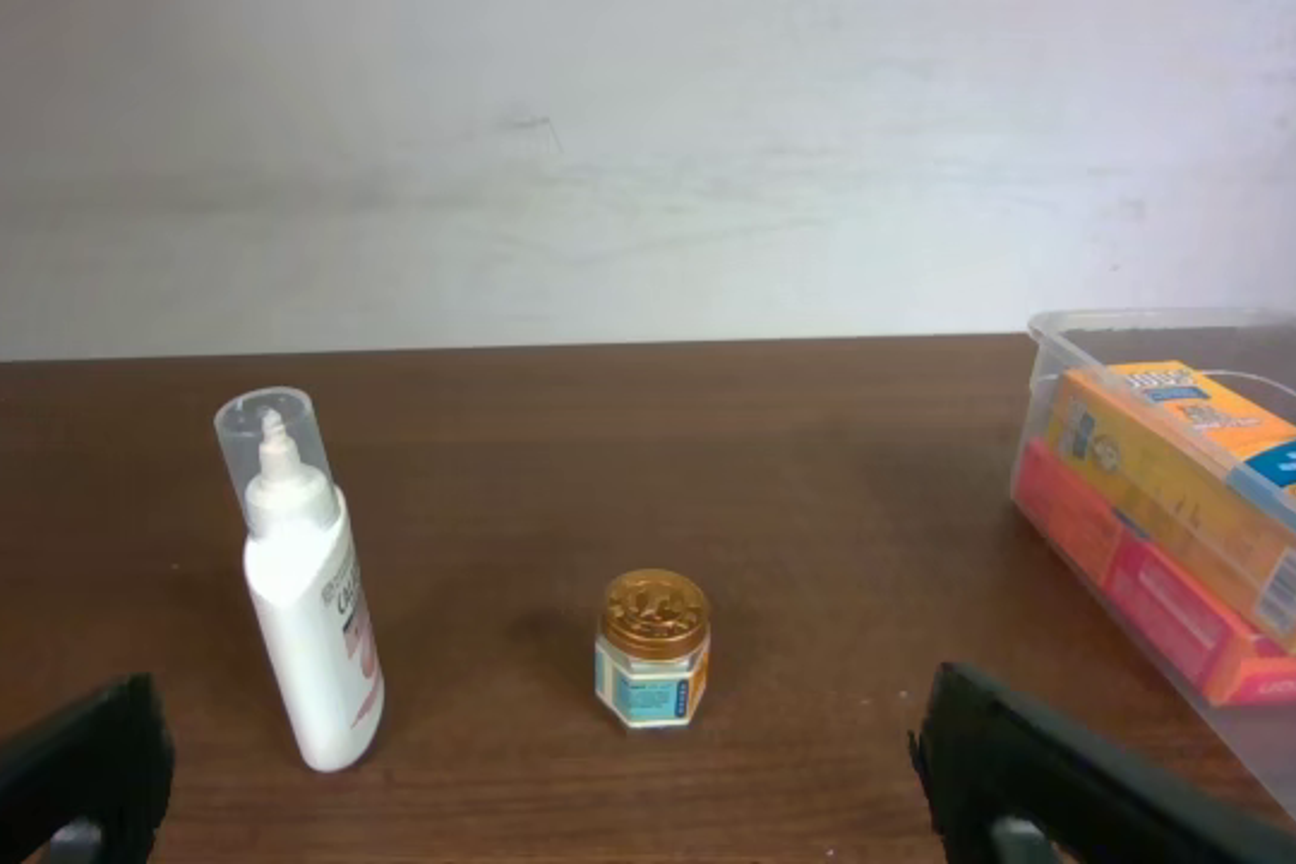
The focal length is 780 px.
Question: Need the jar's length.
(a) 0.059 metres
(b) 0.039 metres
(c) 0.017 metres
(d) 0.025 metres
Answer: (a) 0.059 metres

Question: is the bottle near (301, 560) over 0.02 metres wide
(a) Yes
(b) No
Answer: (a) Yes

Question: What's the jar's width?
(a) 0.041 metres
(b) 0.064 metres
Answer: (a) 0.041 metres

